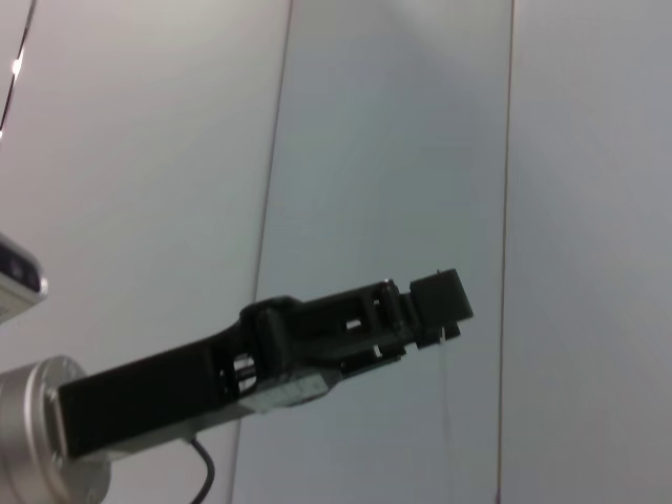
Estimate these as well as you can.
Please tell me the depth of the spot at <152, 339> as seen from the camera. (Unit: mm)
about 798 mm
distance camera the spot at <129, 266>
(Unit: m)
about 0.799 m
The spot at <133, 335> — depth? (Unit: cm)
about 78.4 cm
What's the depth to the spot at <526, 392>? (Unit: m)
about 0.564 m
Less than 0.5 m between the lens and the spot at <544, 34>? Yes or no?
no
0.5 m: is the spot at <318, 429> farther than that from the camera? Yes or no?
yes
